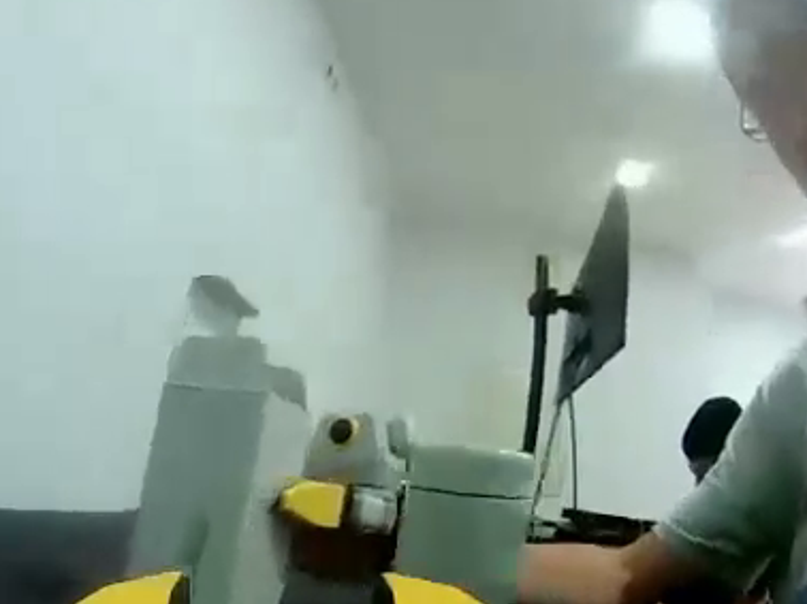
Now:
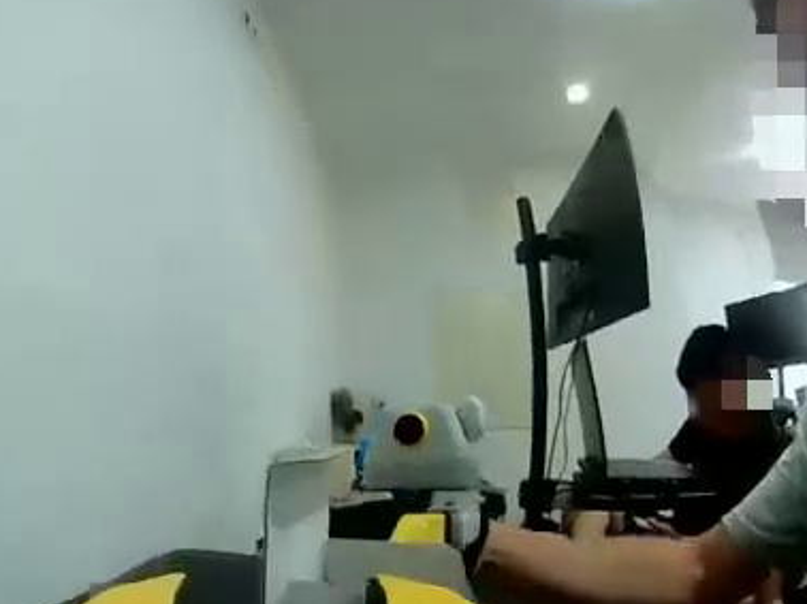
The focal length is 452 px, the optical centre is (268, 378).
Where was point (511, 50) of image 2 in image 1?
[570, 126]
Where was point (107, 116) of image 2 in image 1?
[189, 139]
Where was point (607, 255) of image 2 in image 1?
[599, 306]
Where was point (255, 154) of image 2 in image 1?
[318, 195]
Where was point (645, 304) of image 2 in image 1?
[619, 347]
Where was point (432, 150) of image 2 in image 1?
[492, 217]
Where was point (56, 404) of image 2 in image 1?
[107, 347]
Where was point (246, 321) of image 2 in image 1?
[285, 337]
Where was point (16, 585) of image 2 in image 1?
[36, 474]
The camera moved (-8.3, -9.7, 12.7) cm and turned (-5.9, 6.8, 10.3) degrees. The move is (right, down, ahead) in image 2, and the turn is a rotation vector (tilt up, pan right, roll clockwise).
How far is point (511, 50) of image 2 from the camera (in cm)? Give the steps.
Match in image 1: (570, 126)
Lens distortion: too large to triangulate
Depth: about 129.0 cm
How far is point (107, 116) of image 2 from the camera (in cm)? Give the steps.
Match in image 1: (189, 139)
Lens distortion: too large to triangulate
Depth: about 59.0 cm
